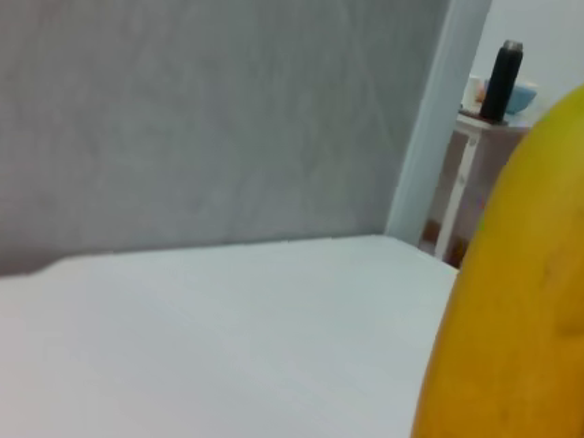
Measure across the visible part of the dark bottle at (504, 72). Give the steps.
Actual size ≈ 23.4 cm
Edge pixels: (489, 121), (515, 42)
Apparent size = √((515 - 489)² + (121 - 42)²) = 83 px
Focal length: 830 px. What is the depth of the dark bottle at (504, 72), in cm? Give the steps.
Depth = focal length × actual size / apparent size = 830 × 23.4 / 83 = 234.0 cm
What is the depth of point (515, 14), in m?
2.69
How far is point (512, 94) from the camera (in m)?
2.51
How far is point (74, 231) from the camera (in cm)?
64.3
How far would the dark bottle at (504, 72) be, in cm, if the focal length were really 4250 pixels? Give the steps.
Depth = focal length × actual size / apparent size = 4250 × 23.4 / 83 = 1198.2 cm
